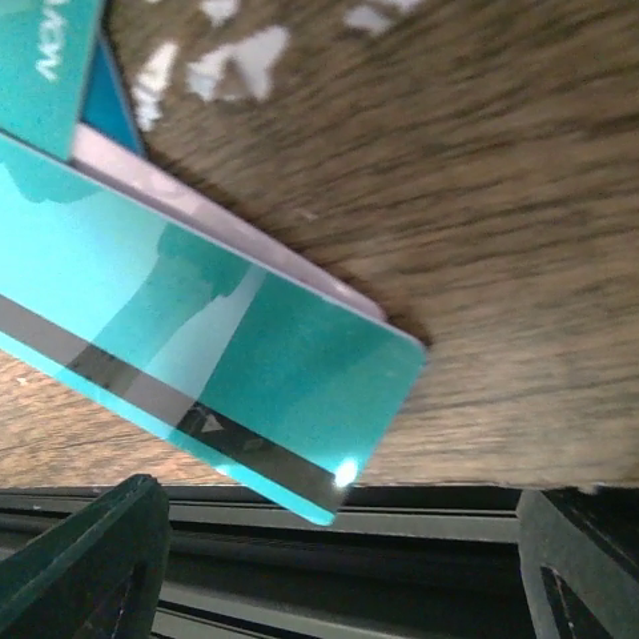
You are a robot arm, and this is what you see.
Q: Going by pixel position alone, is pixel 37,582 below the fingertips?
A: Yes.
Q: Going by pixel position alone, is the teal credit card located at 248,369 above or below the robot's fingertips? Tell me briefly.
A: In the photo, the teal credit card located at 248,369 is above the robot's fingertips.
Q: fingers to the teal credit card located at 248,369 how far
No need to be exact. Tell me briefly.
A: The gap is 3 cm.
